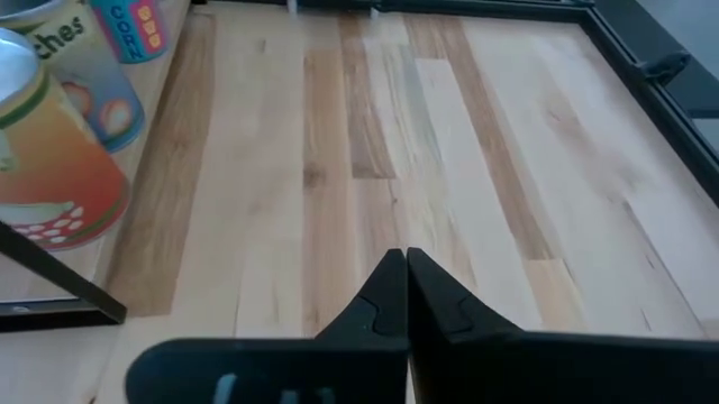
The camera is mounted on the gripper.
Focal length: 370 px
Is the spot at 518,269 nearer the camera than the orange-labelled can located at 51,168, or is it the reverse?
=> the orange-labelled can located at 51,168
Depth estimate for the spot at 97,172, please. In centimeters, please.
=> 20 centimeters
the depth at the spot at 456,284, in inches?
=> 3 inches
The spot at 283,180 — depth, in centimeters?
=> 32 centimeters
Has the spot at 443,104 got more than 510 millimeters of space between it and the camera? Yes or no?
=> no
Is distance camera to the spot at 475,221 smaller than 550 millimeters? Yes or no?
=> yes
